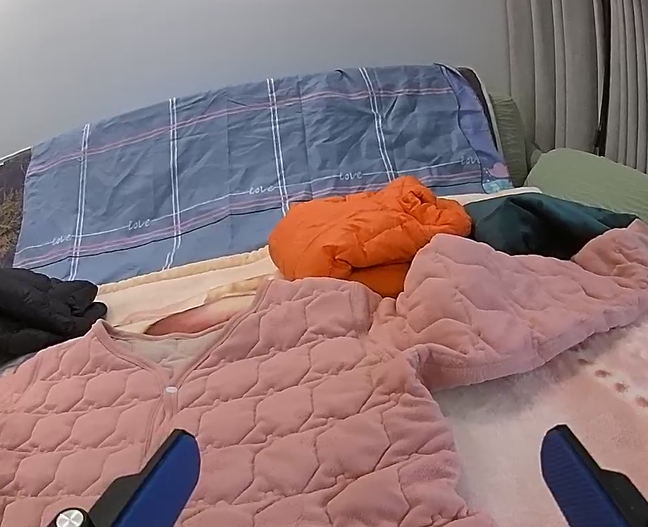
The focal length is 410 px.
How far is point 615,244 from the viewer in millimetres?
397

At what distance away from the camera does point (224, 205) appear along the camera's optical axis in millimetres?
1110

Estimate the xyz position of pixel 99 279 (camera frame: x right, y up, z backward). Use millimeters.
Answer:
(-628, -26, -1027)

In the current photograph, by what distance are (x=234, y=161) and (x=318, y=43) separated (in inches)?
21.61

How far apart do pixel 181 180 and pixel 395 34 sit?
907mm

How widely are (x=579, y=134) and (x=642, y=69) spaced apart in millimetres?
389

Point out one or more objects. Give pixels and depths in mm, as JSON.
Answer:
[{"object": "green pillow", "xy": [606, 187], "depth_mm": 862}, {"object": "dark teal garment", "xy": [540, 224], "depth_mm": 451}, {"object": "orange puffer jacket", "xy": [366, 237], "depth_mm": 467}, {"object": "pink quilted jacket", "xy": [273, 454], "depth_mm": 262}]

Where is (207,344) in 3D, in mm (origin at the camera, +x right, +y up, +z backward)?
(-119, -80, -403)

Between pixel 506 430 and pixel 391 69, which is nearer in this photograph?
pixel 506 430

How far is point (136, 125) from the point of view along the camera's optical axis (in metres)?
1.15

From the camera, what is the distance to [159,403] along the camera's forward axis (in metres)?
0.34

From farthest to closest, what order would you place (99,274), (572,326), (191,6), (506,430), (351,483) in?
1. (191,6)
2. (99,274)
3. (572,326)
4. (506,430)
5. (351,483)

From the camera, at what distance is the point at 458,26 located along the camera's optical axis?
1352mm

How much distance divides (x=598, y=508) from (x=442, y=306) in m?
0.26

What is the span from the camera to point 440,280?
341 millimetres

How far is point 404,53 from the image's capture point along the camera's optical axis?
4.455ft

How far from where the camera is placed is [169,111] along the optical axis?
1.17 metres

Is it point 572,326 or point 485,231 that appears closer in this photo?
point 572,326
